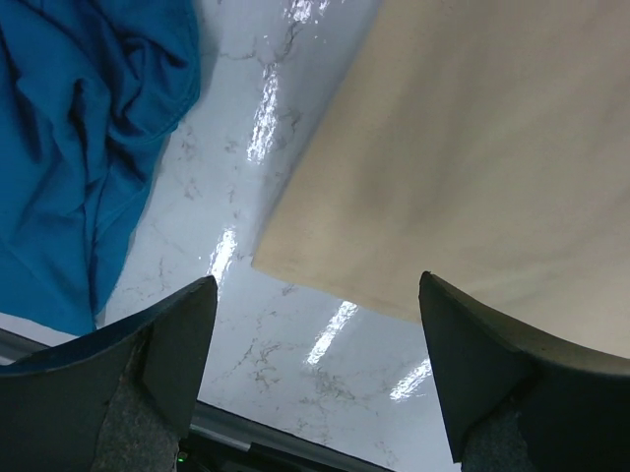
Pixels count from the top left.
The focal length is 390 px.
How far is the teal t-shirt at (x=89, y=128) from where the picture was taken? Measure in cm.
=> 13.5
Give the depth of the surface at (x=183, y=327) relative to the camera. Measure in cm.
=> 11.4
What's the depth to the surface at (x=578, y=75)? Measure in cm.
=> 12.9
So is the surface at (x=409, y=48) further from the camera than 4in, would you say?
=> Yes
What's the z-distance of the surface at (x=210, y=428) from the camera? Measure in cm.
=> 30.3
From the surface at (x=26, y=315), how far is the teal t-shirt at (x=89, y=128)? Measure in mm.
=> 152
